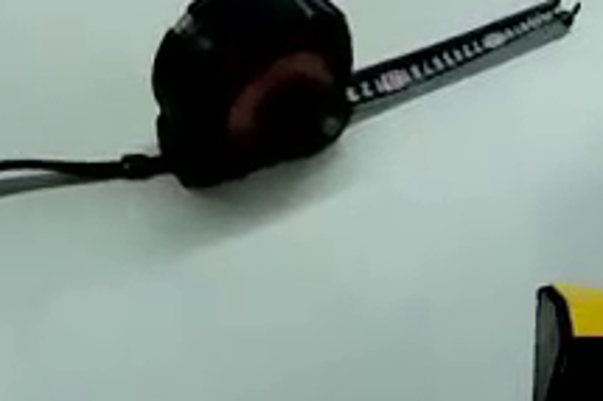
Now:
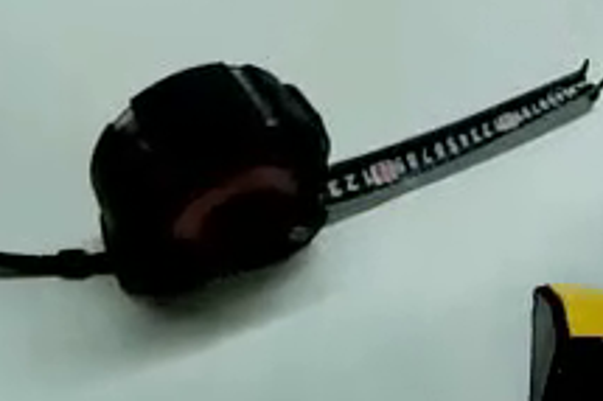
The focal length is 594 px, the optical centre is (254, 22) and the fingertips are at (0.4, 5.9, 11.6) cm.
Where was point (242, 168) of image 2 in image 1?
[288, 54]
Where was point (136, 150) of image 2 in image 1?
[196, 48]
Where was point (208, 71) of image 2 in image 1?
out of view
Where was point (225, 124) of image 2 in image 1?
[271, 17]
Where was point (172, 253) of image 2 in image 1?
[220, 151]
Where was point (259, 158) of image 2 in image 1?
[301, 46]
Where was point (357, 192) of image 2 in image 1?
[372, 97]
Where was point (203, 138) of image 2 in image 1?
[253, 32]
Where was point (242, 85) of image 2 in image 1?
out of view
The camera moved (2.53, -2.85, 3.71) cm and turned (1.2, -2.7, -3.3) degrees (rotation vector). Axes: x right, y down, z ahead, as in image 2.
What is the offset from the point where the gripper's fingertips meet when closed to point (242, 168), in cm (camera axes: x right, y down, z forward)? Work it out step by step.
Same point in image 1: (288, 54)
Lens distortion: small
With the camera's turn undone = (288, 54) rotated by (-1.2, 2.7, 3.3) degrees = (314, 69)
Disparity in y = 69 − 168 = -99 px
Pixels from centre = 69 − 22 = 47 px
Depth = (focal length × move down − pixels from centre × move ahead) ÷ disparity = (594 × (-2.85) − 47 × 3.71) ÷ (-99) = (-1692.9 − 174.37) ÷ (-99) = -1867.27 ÷ (-99) = 18.9 cm
Right of the camera = (x − centre x) × depth ÷ focal length = (242 − 254) × 18.9 ÷ 594 = -0.4 cm
Down from the camera = (y − centre y) × depth ÷ focal length = (168 − 22) × 18.9 ÷ 594 = 4.6 cm
Offset = (right, down, depth) − fingertips = (-0.4, 4.6, 18.9) − (0.4, 5.9, 11.6) = (-0.8, -1.3, 7.3) cm
Would closing now pinch that exact spot? no
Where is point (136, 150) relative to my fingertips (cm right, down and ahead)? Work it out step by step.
Same point in image 1: (196, 48)
Lens distortion: small
With the camera's turn undone = (196, 48) rotated by (-1.2, 2.7, 3.3) degrees = (222, 58)
Disparity in y = 58 − 150 = -92 px
Pixels from centre = 58 − 22 = 36 px
Depth = (focal length × move down − pixels from centre × move ahead) ÷ disparity = (594 × (-2.85) − 36 × 3.71) ÷ (-92) = (-1692.9 − 133.56) ÷ (-92) = -1826.46 ÷ (-92) = 19.9 cm
Right of the camera ≈ -4.1 cm
Down from the camera ≈ 4.4 cm
Offset = (right, down, depth) − fingertips = (-4.1, 4.4, 19.9) − (0.4, 5.9, 11.6) = (-4.5, -1.5, 8.3) cm
Would closing now pinch that exact spot? no
